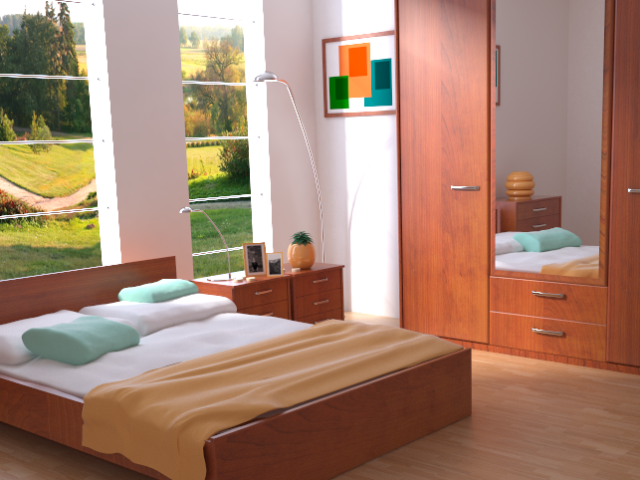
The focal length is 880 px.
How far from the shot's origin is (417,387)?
3.43 m

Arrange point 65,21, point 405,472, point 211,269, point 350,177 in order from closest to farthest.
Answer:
point 405,472 < point 350,177 < point 65,21 < point 211,269

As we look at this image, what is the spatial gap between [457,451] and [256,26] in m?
3.45

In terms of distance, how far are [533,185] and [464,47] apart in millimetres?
842

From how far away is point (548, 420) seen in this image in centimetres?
362

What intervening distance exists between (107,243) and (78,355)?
63.5 inches

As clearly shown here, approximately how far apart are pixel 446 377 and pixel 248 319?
1.20 meters

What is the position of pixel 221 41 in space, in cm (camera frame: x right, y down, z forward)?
(-83, -166, 758)

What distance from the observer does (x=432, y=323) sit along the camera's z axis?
16.7 ft

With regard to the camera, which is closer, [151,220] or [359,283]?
[151,220]

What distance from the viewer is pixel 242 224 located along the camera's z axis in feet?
25.6

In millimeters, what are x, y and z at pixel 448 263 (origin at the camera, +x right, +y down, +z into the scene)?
(726, 133, 4968)

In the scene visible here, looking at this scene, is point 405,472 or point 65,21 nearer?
point 405,472

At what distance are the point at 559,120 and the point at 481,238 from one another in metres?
0.77

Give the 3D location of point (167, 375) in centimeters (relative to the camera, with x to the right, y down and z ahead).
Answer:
(-57, 51, 328)

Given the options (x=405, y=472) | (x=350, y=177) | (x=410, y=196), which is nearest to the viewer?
(x=405, y=472)

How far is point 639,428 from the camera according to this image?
11.4 feet

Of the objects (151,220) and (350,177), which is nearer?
(151,220)

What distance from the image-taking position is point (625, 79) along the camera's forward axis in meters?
4.18

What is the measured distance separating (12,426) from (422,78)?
2799 mm

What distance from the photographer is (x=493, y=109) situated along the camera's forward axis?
184 inches

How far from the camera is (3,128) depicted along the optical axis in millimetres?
6685

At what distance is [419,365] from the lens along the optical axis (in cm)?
344
